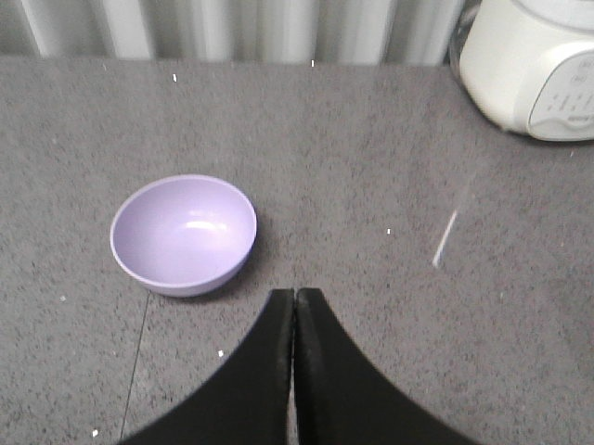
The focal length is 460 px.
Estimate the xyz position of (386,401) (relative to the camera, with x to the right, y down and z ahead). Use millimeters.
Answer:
(14, 29, 70)

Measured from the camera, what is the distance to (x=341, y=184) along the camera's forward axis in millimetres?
561

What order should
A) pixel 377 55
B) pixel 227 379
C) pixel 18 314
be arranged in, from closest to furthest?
pixel 227 379, pixel 18 314, pixel 377 55

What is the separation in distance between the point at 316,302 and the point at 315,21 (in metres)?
0.68

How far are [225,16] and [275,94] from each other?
141mm

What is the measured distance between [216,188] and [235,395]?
413mm

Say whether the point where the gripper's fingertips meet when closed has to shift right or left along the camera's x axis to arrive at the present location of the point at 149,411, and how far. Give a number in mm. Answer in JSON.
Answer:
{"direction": "left", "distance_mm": 120}

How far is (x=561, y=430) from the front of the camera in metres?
0.38

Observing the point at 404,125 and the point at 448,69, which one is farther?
the point at 448,69

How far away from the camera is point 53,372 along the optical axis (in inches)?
15.59

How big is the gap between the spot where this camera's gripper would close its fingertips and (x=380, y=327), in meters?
0.34

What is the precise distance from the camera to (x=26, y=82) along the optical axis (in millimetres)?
669

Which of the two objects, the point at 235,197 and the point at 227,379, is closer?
the point at 227,379

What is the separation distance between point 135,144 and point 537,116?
50.5cm

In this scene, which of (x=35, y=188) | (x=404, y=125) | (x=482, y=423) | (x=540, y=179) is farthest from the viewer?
(x=404, y=125)

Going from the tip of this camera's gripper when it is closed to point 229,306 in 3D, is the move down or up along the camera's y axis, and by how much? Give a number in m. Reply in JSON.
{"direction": "down", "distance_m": 0.065}

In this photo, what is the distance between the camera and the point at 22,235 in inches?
19.22

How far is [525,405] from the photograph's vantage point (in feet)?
1.29

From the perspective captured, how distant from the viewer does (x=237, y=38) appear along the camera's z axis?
73.3 cm

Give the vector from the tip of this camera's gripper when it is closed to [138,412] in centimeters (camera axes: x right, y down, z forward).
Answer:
(-12.8, 13.7, 25.7)

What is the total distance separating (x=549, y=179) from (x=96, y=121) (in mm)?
590

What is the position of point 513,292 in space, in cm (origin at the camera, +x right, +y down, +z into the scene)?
(21.9, 8.6, 46.9)

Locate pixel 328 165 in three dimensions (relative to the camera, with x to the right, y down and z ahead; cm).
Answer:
(4.0, -5.3, 58.2)

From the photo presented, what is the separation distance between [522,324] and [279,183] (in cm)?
29.7

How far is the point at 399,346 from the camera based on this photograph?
1.395 ft

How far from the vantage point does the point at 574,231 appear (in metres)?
0.53
